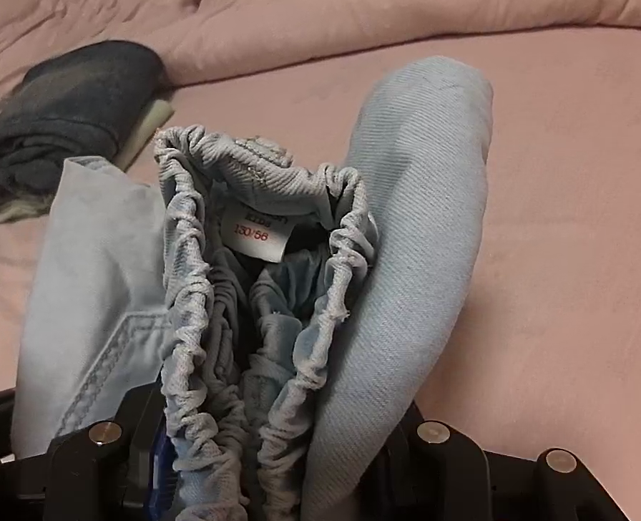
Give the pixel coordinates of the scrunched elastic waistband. <197, 291>
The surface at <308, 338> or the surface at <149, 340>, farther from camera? the surface at <149, 340>
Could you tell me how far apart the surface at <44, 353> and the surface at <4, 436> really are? 1.6 inches
